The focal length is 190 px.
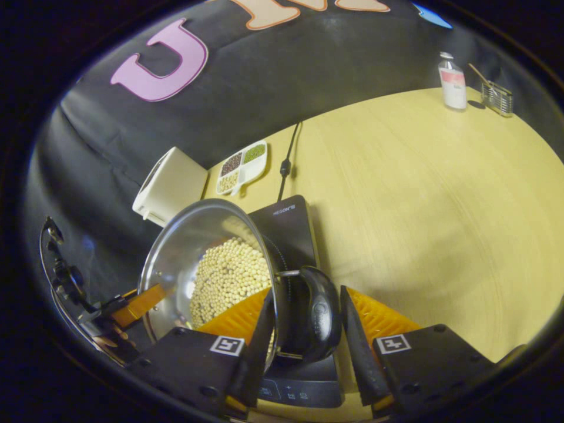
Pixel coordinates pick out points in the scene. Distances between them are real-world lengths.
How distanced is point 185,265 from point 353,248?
0.265 meters

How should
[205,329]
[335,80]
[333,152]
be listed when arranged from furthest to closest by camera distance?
[335,80]
[333,152]
[205,329]

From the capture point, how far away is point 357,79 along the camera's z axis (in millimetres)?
327

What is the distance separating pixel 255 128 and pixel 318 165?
0.342 meters

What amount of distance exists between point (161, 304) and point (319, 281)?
11.79 inches

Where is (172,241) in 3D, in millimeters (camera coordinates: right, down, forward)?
(-179, 53, 264)

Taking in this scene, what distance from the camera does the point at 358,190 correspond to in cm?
20.8

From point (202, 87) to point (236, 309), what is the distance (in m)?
0.550

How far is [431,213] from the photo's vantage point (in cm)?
14.4

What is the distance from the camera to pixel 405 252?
0.469ft

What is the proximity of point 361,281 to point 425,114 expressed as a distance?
0.320 metres

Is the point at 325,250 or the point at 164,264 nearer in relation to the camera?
the point at 325,250

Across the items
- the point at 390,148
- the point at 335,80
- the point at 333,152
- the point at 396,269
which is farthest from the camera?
the point at 335,80

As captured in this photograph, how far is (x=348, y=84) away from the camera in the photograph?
0.349m

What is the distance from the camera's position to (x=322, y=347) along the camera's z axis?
0.081 m

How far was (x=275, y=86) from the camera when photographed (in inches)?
15.38

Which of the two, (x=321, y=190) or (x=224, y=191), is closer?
(x=321, y=190)

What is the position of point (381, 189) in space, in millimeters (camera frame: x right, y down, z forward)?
(112, -29, 191)

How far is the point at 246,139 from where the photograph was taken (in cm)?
53.8

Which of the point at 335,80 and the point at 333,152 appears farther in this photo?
the point at 335,80

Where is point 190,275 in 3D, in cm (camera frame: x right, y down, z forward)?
(-15.7, 11.7, 27.2)

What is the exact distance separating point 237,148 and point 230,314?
57.3cm

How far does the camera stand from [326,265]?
18.1 centimetres
